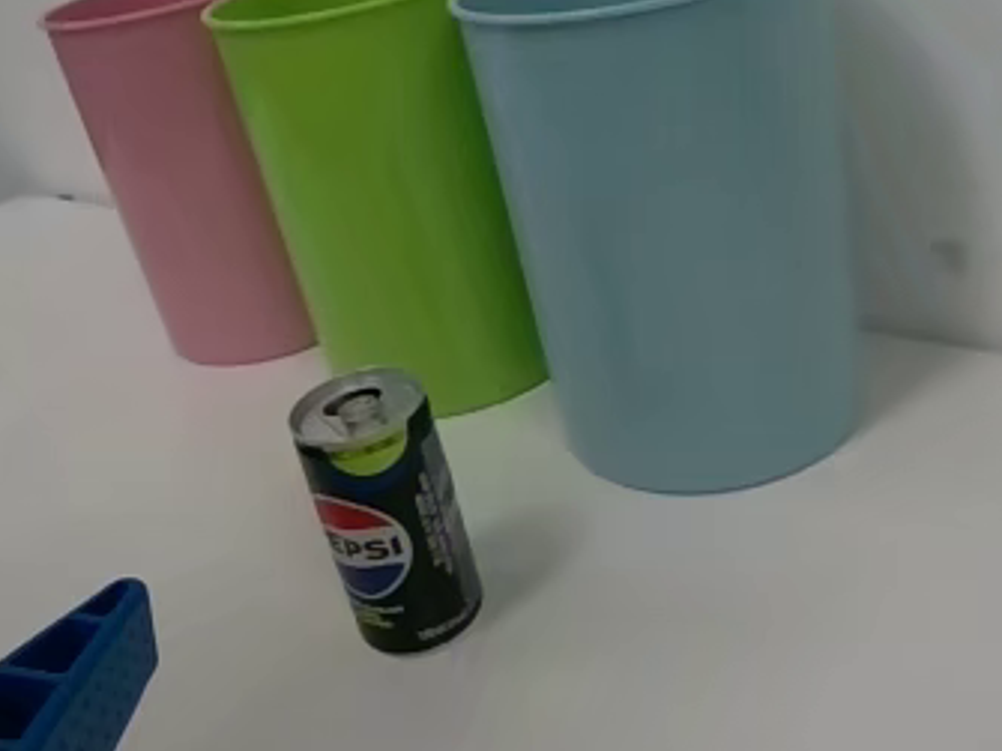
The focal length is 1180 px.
- longest side of the can @ x=387, y=513: 0.11 m
- the can @ x=387, y=513 grasp width: 0.05 m
- distance between the can @ x=387, y=513 and the light blue bin @ x=668, y=195: 0.16 m
